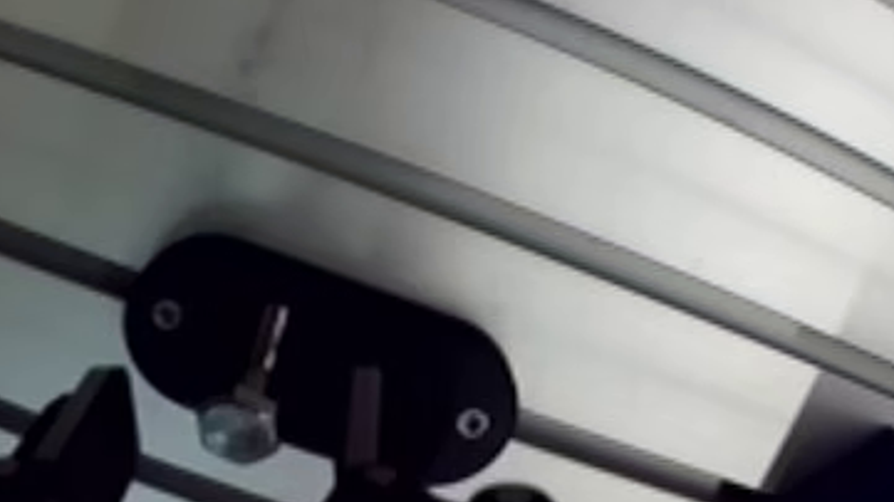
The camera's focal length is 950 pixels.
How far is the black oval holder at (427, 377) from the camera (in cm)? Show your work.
True span ≈ 10.4 cm
Opposite edges: (128, 291), (512, 432)
Span in the image = √((512 - 128)² + (432 - 291)²) = 409 px
Depth = focal length · true span / span in the image = 950 · 10.4 / 409 = 24.2 cm
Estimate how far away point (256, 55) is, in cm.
22.4
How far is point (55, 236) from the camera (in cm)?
23.6
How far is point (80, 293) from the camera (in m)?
0.240
